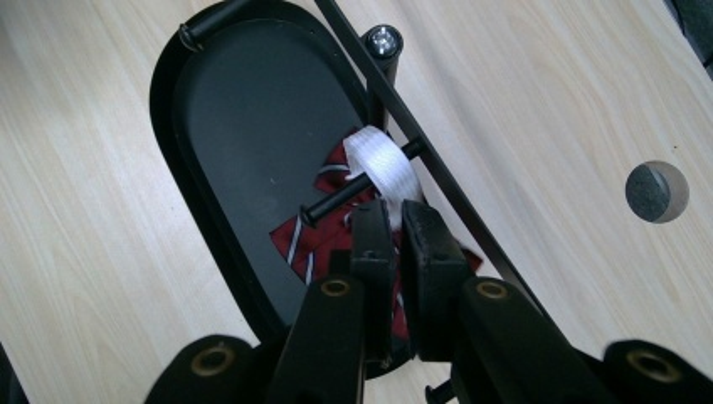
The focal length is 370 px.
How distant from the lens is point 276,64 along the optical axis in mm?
296

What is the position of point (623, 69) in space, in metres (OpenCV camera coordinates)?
(0.214, -0.106, 0.291)

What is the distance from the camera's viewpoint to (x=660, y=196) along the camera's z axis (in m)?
0.286

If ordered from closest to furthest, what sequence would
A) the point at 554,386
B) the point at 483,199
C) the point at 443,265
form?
the point at 554,386 → the point at 443,265 → the point at 483,199

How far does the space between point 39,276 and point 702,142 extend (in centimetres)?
54.0

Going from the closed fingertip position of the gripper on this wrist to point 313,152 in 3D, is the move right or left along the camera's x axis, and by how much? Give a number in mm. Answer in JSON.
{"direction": "left", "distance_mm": 42}

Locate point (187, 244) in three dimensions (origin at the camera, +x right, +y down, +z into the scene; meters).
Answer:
(-0.135, 0.035, 0.293)

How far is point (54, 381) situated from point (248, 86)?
28.1cm

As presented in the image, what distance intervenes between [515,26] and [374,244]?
29.2 centimetres

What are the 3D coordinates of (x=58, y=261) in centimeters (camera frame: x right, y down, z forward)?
(-24.3, 4.9, 29.6)

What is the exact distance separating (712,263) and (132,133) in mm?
471

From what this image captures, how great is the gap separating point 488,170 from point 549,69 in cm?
9.6

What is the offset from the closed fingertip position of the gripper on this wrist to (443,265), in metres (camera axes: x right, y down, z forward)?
(0.008, 0.006, -0.040)

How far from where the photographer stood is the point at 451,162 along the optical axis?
0.291m

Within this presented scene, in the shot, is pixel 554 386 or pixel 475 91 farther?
pixel 475 91

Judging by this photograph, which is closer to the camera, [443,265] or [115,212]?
[443,265]

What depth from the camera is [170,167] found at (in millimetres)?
296

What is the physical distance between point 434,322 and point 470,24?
289 mm

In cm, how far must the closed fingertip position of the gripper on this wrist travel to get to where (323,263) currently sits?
17.8

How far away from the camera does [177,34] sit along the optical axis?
27.8cm

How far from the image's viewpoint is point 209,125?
0.296 metres

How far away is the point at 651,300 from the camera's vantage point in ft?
0.919

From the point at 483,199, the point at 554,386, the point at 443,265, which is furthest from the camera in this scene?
the point at 483,199

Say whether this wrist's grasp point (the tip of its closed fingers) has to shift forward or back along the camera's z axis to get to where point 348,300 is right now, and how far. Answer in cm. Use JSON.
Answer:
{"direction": "back", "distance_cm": 4.6}

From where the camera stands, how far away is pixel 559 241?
28.5 centimetres

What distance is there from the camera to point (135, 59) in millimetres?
305
